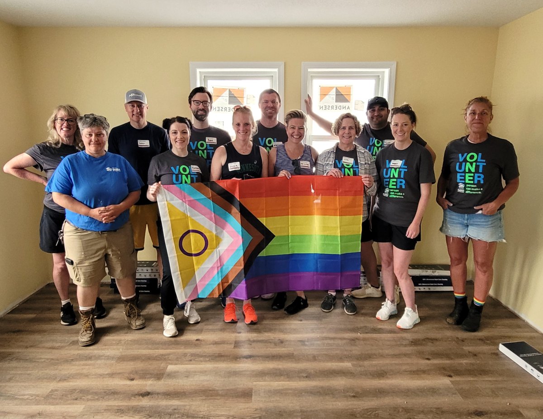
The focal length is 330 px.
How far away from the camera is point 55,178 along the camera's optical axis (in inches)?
85.5

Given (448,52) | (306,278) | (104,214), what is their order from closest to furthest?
(104,214)
(306,278)
(448,52)

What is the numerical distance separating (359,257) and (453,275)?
78 centimetres

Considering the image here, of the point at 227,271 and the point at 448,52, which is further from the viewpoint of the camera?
the point at 448,52

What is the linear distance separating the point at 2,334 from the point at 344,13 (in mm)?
3795

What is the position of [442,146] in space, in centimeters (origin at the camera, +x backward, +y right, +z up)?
(-344, 177, 66)

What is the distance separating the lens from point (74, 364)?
2184 mm

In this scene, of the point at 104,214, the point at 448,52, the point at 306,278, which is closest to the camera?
the point at 104,214

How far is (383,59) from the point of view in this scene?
329 cm

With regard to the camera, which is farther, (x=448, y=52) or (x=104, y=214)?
(x=448, y=52)

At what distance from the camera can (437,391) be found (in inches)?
75.7

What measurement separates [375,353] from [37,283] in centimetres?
328

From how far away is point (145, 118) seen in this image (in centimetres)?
287

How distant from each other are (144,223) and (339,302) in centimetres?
186

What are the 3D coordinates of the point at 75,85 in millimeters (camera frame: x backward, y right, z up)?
(-3266, -1931, 1216)

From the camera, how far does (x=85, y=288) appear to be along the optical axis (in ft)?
7.79

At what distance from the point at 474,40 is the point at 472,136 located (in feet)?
4.90

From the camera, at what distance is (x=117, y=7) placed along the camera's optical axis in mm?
2721

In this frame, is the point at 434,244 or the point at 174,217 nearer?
the point at 174,217

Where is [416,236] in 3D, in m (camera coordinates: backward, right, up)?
(-2.41, 1.05, -0.19)

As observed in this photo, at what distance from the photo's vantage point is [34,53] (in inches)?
125

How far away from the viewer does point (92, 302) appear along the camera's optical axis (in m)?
2.45

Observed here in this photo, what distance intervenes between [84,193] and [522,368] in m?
3.05
